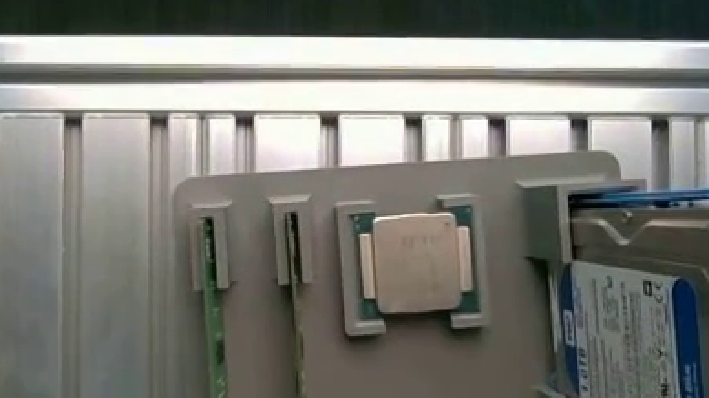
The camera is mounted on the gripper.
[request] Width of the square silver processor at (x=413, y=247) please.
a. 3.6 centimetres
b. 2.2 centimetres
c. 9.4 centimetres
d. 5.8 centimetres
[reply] a. 3.6 centimetres
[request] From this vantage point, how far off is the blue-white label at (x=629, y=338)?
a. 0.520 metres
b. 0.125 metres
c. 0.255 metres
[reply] c. 0.255 metres
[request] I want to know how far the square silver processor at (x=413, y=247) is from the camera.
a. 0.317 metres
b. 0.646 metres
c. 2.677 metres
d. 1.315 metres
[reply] a. 0.317 metres
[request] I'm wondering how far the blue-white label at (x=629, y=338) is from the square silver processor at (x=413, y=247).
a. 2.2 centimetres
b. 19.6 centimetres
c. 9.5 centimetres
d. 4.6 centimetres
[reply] c. 9.5 centimetres
